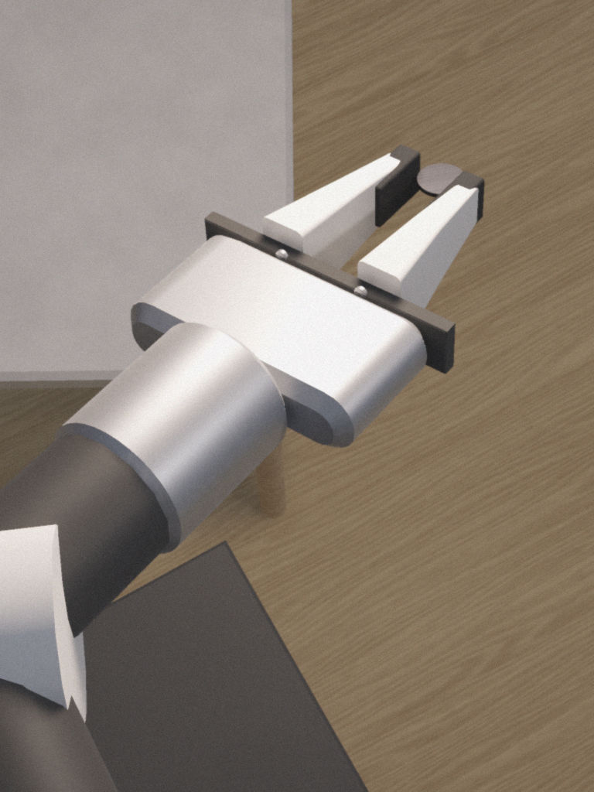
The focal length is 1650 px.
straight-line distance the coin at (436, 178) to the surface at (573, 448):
1.22 m
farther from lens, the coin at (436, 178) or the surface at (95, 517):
the coin at (436, 178)
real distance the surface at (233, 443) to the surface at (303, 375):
0.04 m
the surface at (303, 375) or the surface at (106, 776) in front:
the surface at (106, 776)
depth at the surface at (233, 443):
0.52 m
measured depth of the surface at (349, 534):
1.78 m
